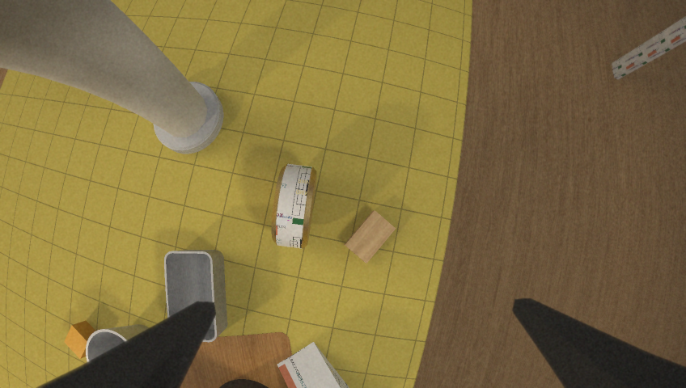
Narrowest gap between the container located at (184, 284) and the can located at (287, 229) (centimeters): 6.9 centimetres
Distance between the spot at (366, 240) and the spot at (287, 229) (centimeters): 10.2 centimetres
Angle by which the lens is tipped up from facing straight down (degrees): 8°
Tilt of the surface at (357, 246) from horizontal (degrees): 0°
